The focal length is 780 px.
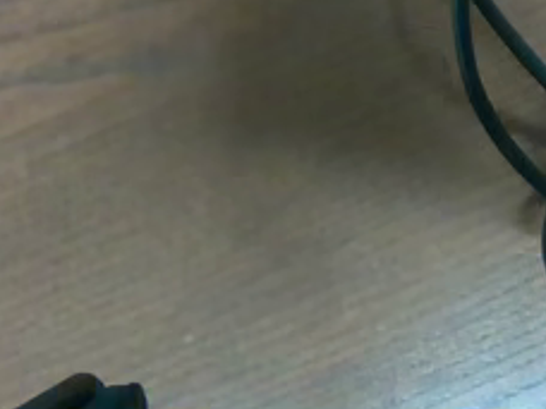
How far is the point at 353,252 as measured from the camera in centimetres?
24.3

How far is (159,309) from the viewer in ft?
0.833

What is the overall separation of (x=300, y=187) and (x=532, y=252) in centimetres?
7.5

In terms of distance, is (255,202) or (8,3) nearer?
(255,202)

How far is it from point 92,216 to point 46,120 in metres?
0.035

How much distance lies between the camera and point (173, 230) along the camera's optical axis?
0.255 meters

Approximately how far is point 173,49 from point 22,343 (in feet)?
0.333

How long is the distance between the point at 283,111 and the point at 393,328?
0.077 m

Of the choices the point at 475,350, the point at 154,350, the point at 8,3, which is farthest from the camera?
the point at 8,3

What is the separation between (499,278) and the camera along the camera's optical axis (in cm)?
23.3

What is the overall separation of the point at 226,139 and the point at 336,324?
67 mm

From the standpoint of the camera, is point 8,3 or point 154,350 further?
point 8,3

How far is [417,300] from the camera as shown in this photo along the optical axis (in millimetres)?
238

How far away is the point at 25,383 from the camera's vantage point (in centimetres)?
26.0

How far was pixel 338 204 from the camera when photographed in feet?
0.805

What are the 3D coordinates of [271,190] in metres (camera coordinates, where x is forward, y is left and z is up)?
(0.250, -0.001, 0.005)

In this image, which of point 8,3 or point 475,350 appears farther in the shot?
point 8,3

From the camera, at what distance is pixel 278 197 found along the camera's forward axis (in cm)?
24.9

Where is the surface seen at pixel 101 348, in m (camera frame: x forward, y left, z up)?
(0.256, 0.050, -0.043)

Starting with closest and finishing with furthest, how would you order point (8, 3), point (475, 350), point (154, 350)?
point (475, 350) → point (154, 350) → point (8, 3)

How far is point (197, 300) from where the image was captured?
9.91 inches

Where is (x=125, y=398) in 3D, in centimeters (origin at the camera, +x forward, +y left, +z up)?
(9.8, 1.6, -2.2)

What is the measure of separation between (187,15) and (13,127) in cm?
6.5
